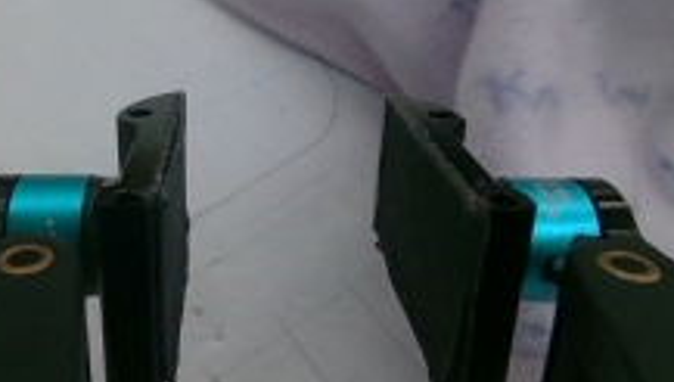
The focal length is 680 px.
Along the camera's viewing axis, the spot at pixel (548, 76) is 0.16 m out.
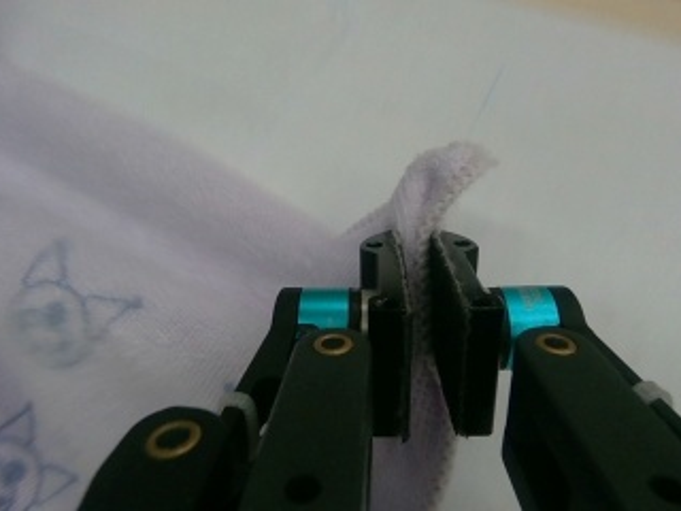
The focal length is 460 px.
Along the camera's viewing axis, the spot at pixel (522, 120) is 0.17 m out.
